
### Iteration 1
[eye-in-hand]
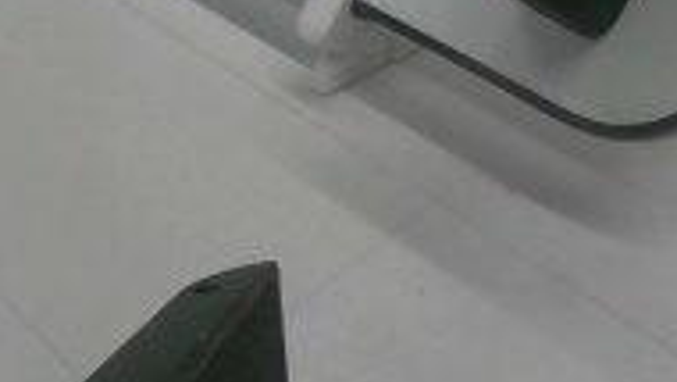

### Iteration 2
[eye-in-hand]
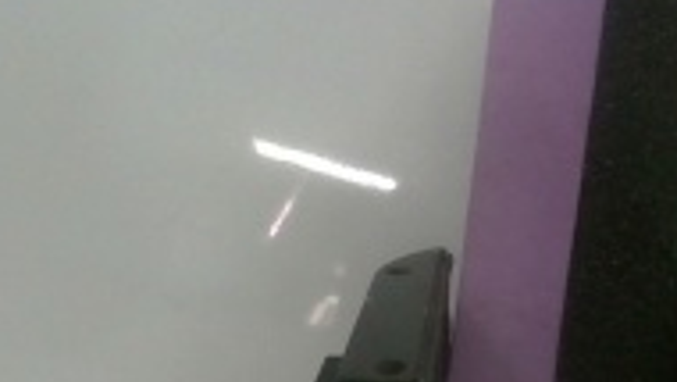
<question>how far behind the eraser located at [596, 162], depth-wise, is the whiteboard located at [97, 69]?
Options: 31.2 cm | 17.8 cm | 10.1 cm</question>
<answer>10.1 cm</answer>
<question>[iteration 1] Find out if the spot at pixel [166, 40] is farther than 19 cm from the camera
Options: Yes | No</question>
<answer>Yes</answer>
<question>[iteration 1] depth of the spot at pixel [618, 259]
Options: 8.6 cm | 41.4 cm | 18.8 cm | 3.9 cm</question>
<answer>18.8 cm</answer>
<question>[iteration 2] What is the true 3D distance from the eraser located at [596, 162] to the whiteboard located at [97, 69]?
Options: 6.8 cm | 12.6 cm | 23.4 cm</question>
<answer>12.6 cm</answer>
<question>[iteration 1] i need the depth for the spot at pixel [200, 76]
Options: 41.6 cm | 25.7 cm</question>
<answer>25.7 cm</answer>
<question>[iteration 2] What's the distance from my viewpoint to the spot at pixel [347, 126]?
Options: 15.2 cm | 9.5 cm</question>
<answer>15.2 cm</answer>
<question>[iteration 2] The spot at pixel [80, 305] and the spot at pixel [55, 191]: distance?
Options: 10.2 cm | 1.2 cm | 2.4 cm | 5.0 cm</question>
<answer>2.4 cm</answer>
